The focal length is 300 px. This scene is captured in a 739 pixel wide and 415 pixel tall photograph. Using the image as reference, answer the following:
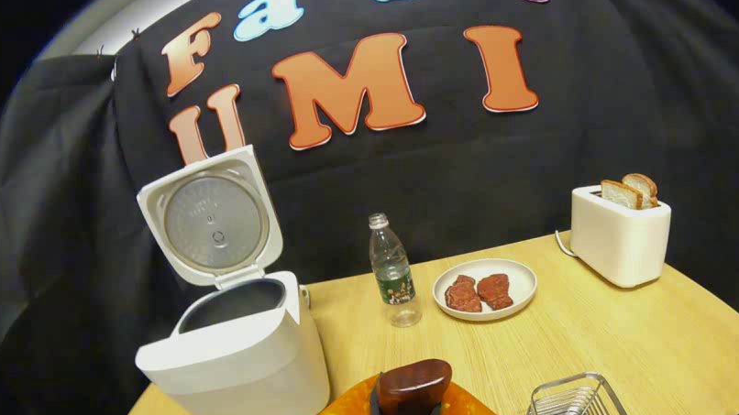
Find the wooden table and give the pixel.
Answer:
(664, 349)

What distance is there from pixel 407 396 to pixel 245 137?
844 mm

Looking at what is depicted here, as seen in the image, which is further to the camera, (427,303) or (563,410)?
(427,303)

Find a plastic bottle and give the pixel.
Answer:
(391, 271)

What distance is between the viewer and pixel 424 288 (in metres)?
0.610

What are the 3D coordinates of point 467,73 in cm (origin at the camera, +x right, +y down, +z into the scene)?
(24.0, -40.9, 66.6)

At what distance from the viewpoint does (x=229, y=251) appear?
1.596 ft

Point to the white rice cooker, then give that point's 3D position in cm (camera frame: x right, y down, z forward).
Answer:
(242, 358), at (-13.0, 16.0, 23.1)

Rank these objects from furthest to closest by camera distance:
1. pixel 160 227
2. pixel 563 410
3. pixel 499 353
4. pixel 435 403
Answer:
pixel 160 227
pixel 499 353
pixel 563 410
pixel 435 403

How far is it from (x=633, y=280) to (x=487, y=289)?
0.945 feet

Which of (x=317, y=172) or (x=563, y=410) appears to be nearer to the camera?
(x=563, y=410)

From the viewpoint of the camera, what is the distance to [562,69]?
0.611 m

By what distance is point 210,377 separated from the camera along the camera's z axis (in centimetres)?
22.3

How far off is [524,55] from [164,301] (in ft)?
4.830

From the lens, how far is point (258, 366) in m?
0.239

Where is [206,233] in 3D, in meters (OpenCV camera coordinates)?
(-0.292, 0.041, 0.464)

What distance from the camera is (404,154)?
73.9 cm

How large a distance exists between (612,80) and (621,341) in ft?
2.756

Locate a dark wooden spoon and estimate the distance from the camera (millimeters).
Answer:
[413, 384], 87 millimeters

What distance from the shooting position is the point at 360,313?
56.6 cm

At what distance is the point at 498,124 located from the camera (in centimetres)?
68.8
